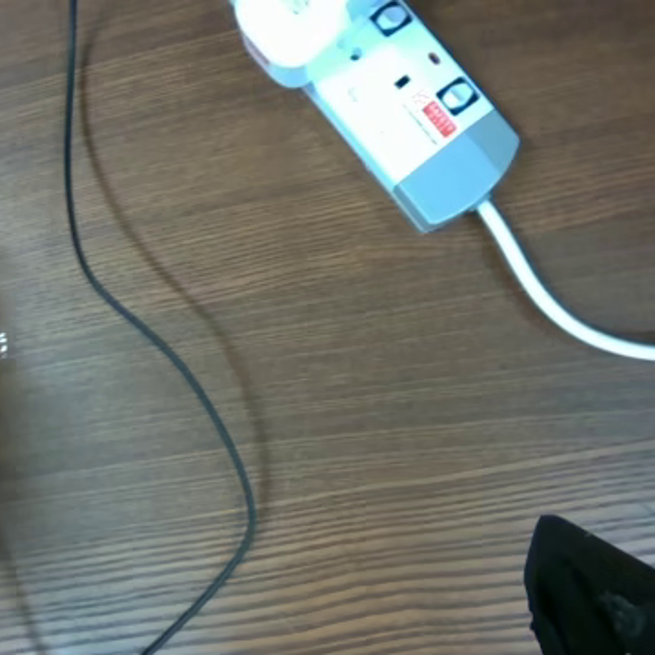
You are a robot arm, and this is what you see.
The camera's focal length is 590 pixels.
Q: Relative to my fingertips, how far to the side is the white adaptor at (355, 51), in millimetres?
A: right by 56 mm
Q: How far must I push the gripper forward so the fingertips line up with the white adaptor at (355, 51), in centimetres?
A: 26.4 cm
